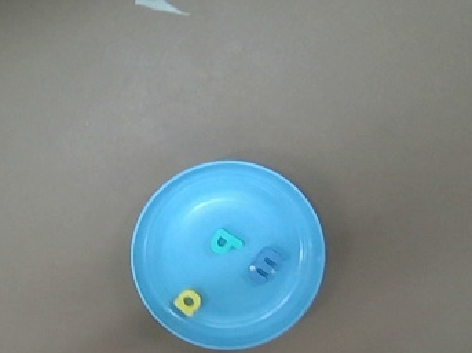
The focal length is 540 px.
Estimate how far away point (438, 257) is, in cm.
56.8
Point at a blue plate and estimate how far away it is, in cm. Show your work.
Location: (227, 243)
Opposite edges: (132, 255), (324, 255)
Size in the image = 324 − 132 = 192 px
Real size ≈ 19.6 cm
Depth = focal length × real size / size in the image = 540 × 19.6 / 192 = 55.1 cm
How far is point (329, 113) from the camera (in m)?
0.541
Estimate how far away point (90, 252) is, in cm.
56.9
